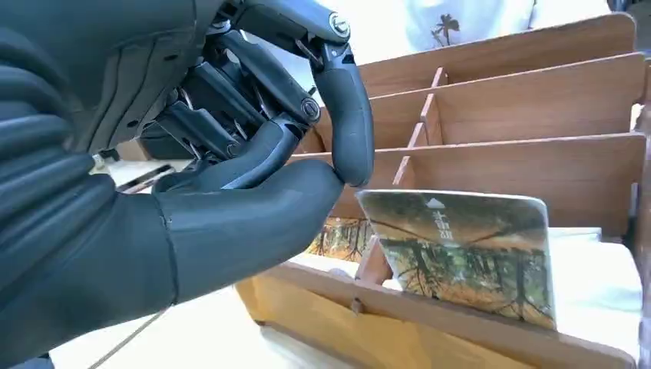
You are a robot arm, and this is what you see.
Can you tell if the card near (469, 254) is more than 20 centimetres away from the camera?
(a) No (b) Yes
a
What distance separates the spot at (550, 35) from the camera?
(a) 18.5 centimetres (b) 11.2 centimetres
a
The spot at (502, 182) — depth?
(a) 3.5 centimetres (b) 16.9 centimetres (c) 7.7 centimetres
b
Estimate the distance from the camera to the spot at (542, 254).
(a) 13.0 centimetres (b) 8.9 centimetres (c) 6.0 centimetres (d) 4.1 centimetres
b
How far from the camera would you say the spot at (147, 341) is?
(a) 151.8 centimetres (b) 26.0 centimetres (c) 84.2 centimetres (d) 46.8 centimetres
b
the depth at the spot at (305, 151)?
(a) 26.6 centimetres (b) 7.7 centimetres (c) 49.7 centimetres (d) 14.3 centimetres
a
How much distance separates the camera from the spot at (311, 327)?
(a) 31.7 centimetres (b) 12.5 centimetres (c) 19.9 centimetres
c
I need to know if the spot at (632, 141) is closer than 9 centimetres to the camera.
(a) No (b) Yes
a
